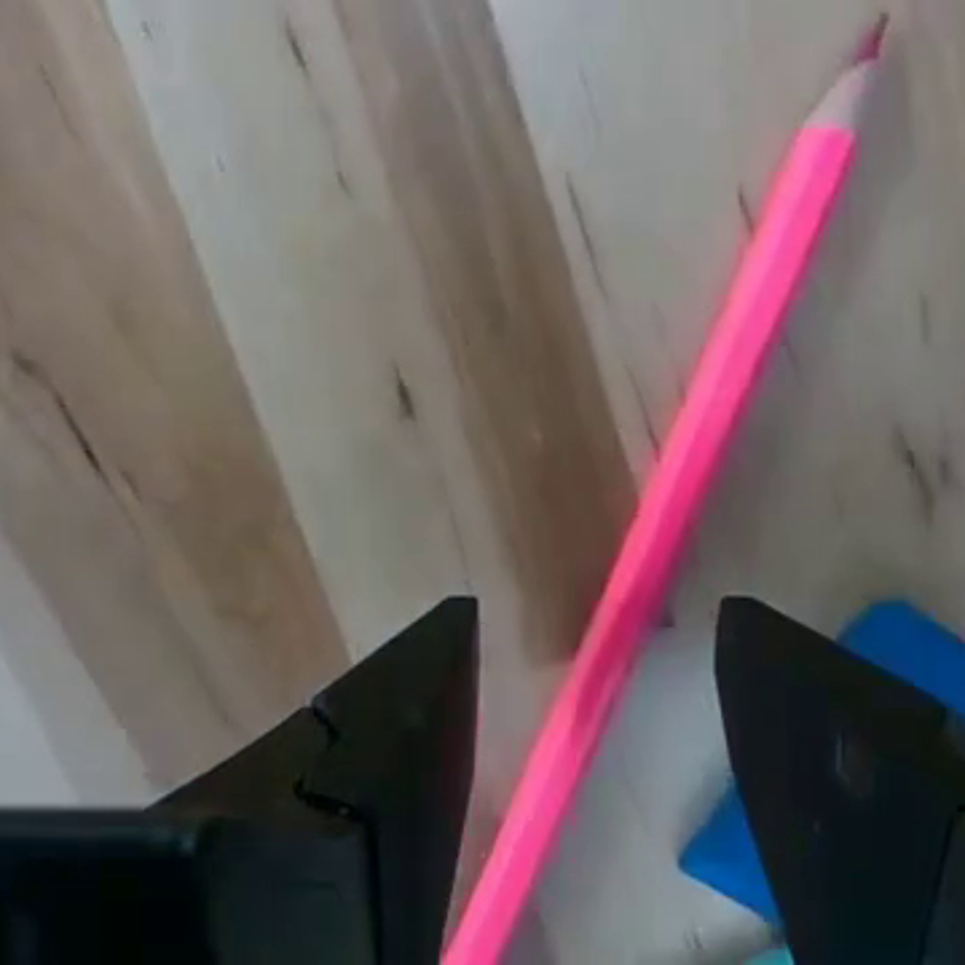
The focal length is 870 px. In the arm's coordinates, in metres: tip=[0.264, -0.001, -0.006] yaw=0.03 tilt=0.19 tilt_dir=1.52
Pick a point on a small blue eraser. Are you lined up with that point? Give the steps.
Small blue eraser: at (928, 652)
Going straight down, the gripper lands at: (608, 623)
Error right in the image ≈ 0.044 m
Error up in the image ≈ -0.004 m
Image right, in the arm's axes = (cos(yaw), sin(yaw)) = (cos(0.03), sin(0.03)) = (1.000, 0.030)
Image up, in the arm's axes = (-sin(yaw), cos(yaw)) = (-0.030, 1.000)
Move = error right × image right + error up × image up = 0.044 × (1.000, 0.030) + (-0.004) × (-0.030, 1.000) = (0.044, -0.003) m
Target = tip + move = (0.264, -0.001) + (0.044, -0.003) = (0.308, -0.004) m
Distance to move = √(0.044² + (-0.003)²) = 0.044 m
Lined up (within 0.02 m)? 0.044 ≥ 0.02, so no
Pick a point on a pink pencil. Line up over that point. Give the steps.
Pink pencil: at (703, 443)
Going straight down, the gripper lands at: (608, 623)
Error right in the image ≈ 0.013 m
Error up in the image ≈ 0.024 m
Image right, in the arm's axes = (cos(yaw), sin(yaw)) = (cos(0.03), sin(0.03)) = (1.000, 0.030)
Image up, in the arm's axes = (-sin(yaw), cos(yaw)) = (-0.030, 1.000)
Move = error right × image right + error up × image up = 0.013 × (1.000, 0.030) + 0.024 × (-0.030, 1.000) = (0.012, 0.024) m
Target = tip + move = (0.264, -0.001) + (0.012, 0.024) = (0.276, 0.023) m
Distance to move = √(0.012² + 0.024²) = 0.027 m
Lined up before the move (within 0.02 m)? 0.027 ≥ 0.02, so no
